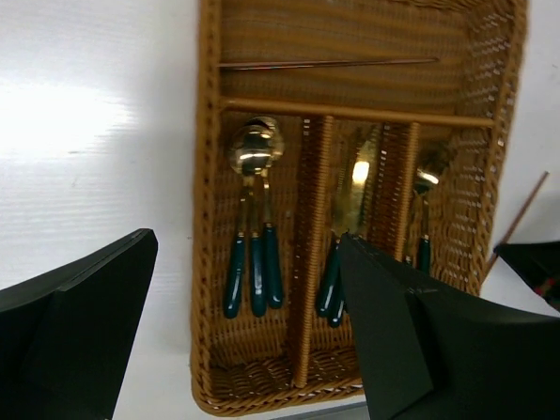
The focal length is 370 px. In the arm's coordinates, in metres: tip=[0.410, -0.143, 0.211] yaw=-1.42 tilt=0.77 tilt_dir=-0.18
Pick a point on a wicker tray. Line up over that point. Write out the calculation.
Wicker tray: pixel (462, 16)
Spot straight below the gripper: (196, 190)
Gap right in the picture ≈ 0.268 m
Gap up in the picture ≈ 0.160 m
Picture right, in the arm's axes = (cos(yaw), sin(yaw)) = (cos(-1.42), sin(-1.42)) = (0.150, -0.989)
Picture up, in the arm's axes = (-sin(yaw), cos(yaw)) = (0.989, 0.150)
Move = gap right × picture right + gap up × picture up = 0.268 × (0.150, -0.989) + 0.160 × (0.989, 0.150) = (0.198, -0.241) m
Target = tip + move = (0.410, -0.143) + (0.198, -0.241) = (0.608, -0.384) m
Length of the move = √(0.198² + (-0.241)²) = 0.312 m
Lined up already (within 0.02 m)? 0.312 ≥ 0.02, so no
